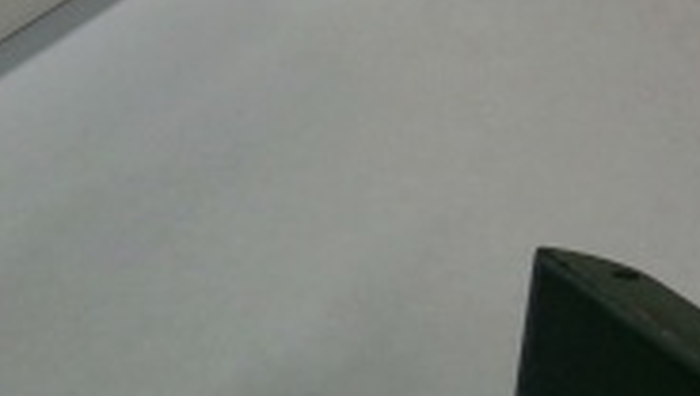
> Which is nearer to us in this shot, the spot at pixel (694,367) or the spot at pixel (336,89)?
spot at pixel (694,367)
> Between the spot at pixel (256,371) and the spot at pixel (119,123), which is nearer the lens?
spot at pixel (256,371)
> Which sits in front relative to the camera, the spot at pixel (207,161) or the spot at pixel (241,394)?
spot at pixel (241,394)
> Looking at this photo, what's the depth of the spot at pixel (279,336)? In centimeters, please. Number only.
15.3
